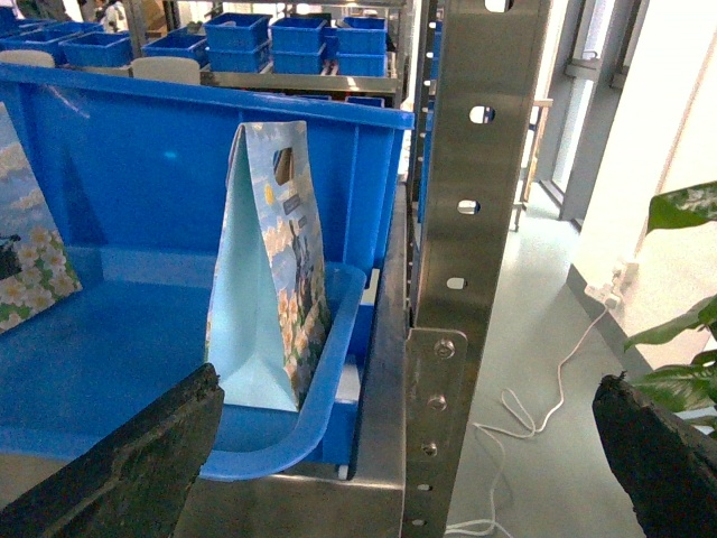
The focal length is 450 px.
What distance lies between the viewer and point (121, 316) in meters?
0.352

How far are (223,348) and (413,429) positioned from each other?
0.537 feet

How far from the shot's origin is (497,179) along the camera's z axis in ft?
0.789

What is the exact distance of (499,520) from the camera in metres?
1.114

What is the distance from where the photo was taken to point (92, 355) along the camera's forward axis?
30.6cm

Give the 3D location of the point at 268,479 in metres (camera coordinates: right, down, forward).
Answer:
(-0.043, 0.087, 0.195)

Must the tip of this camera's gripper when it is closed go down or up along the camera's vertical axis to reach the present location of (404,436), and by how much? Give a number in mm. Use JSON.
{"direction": "down", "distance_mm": 54}

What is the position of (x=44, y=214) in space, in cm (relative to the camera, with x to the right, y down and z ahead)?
(-25.7, -5.2, 35.7)

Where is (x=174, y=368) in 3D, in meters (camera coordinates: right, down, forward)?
(-0.127, 0.058, 0.296)

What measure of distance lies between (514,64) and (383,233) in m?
0.238

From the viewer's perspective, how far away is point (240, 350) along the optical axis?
0.814 ft

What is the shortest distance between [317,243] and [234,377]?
118 millimetres

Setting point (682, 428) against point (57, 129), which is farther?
point (57, 129)

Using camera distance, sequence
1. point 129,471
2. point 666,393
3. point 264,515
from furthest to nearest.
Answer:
point 666,393
point 264,515
point 129,471

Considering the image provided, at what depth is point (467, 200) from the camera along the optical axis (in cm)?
24.7

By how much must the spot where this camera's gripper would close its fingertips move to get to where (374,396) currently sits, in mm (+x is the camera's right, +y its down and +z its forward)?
(-5, 39, 140)

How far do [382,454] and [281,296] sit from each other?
9.5 cm

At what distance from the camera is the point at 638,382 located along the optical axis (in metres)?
0.864

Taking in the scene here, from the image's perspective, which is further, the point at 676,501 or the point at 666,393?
the point at 666,393

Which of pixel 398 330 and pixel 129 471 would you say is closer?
pixel 129 471

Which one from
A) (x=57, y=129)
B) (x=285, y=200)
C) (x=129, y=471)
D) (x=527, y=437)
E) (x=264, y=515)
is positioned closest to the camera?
(x=129, y=471)

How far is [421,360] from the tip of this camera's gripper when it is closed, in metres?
0.206

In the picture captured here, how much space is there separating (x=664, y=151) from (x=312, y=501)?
4.942ft

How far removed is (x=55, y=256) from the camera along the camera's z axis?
0.363 m

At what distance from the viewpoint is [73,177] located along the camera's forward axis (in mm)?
406

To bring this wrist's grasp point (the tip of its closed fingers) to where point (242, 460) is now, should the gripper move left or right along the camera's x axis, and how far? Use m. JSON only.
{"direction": "left", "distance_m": 0.061}

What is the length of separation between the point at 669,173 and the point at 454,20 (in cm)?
138.9
